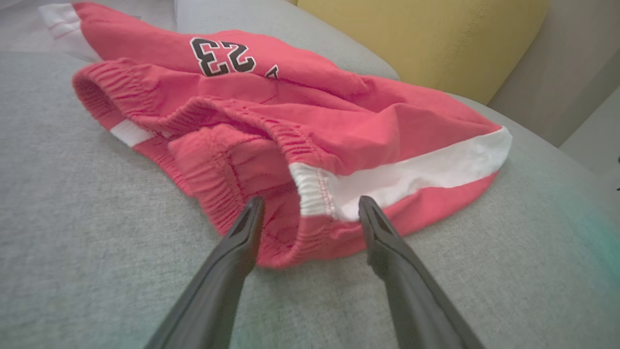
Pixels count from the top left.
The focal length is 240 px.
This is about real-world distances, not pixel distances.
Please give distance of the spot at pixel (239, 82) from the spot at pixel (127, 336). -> 5.4 inches.
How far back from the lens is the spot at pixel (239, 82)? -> 5.8 inches.
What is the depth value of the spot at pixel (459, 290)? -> 5.0 inches.
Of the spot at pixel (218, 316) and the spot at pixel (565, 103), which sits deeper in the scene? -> The spot at pixel (565, 103).
